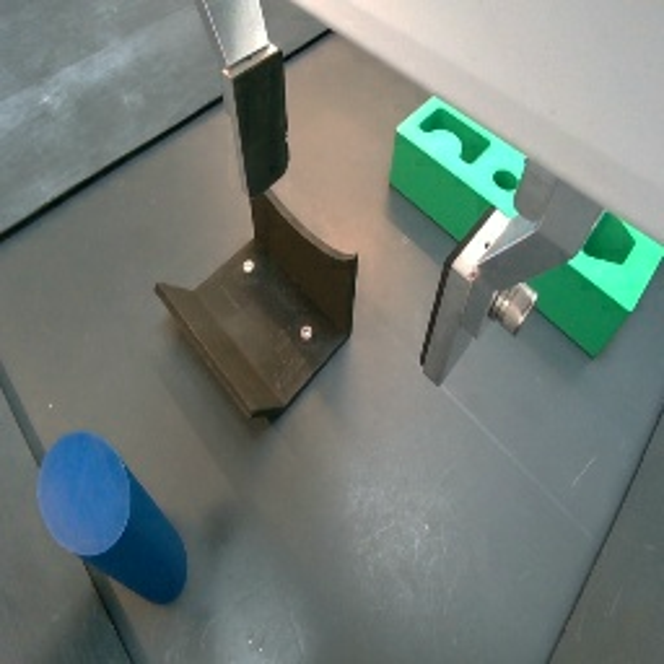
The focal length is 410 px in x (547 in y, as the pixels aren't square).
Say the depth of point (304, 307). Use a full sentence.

From the viewpoint of this photo, point (304, 307) is 350 millimeters away.

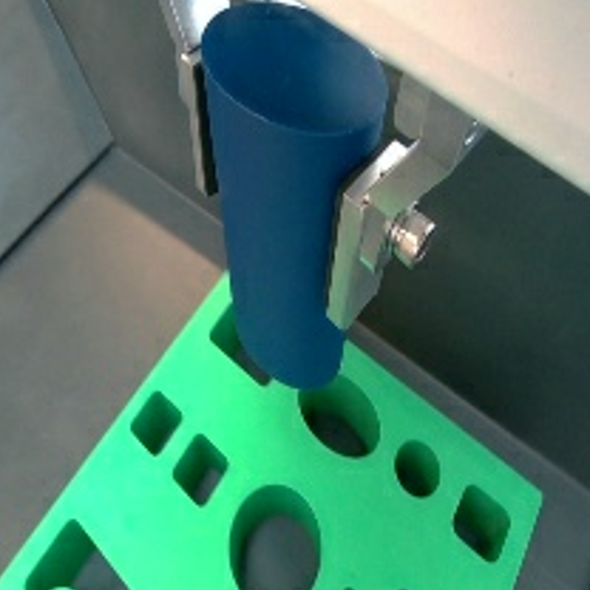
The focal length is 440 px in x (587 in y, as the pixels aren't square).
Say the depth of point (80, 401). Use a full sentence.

From the viewpoint of this photo, point (80, 401) is 340 millimeters away.

